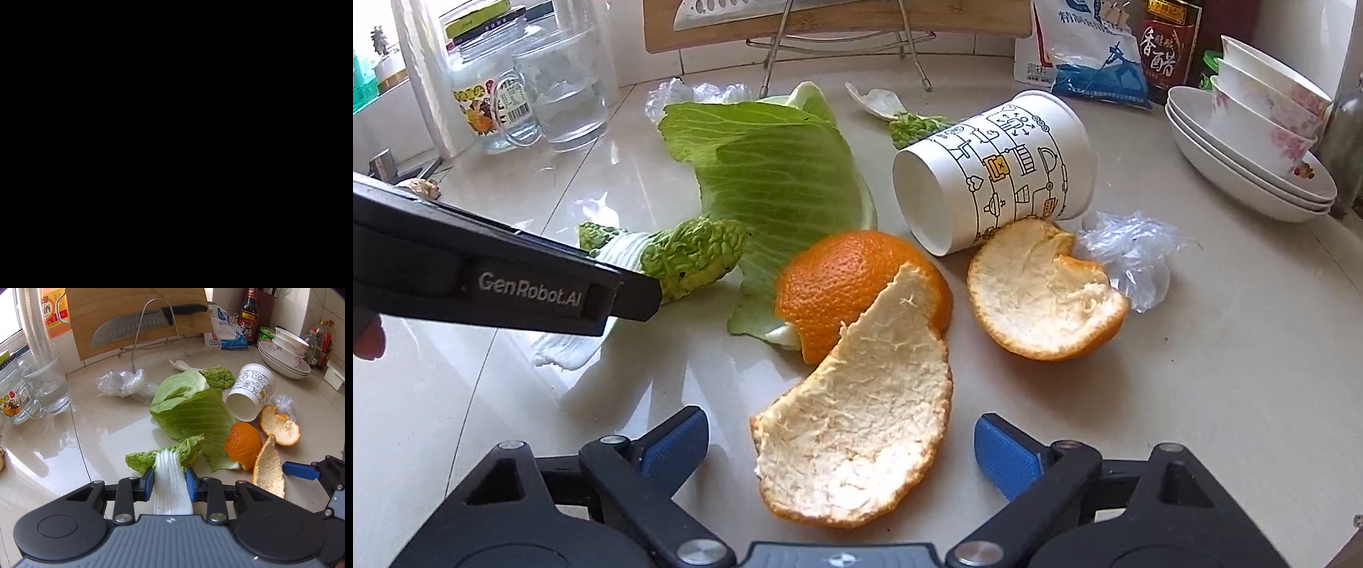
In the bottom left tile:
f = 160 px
Tell me if the napa cabbage leaf at (170, 458) is farther away than the knife at (138, 320). no
Which would the camera see as farther away: point (220, 398) or point (161, 451)? I think point (220, 398).
Is point (236, 355) nearer than 0.2 m to the camera or not? no
If I'm looking through this camera, how far away is point (114, 417) (meters)? It's about 0.237 m away.
What is the depth value of point (225, 422) (meters)? Somewhere near 0.200 m.
What's the depth of point (211, 328) in this frame (meters)? Close to 0.374 m.
how far between point (161, 451) and point (211, 328)
[meters] The distance is about 0.399 m.
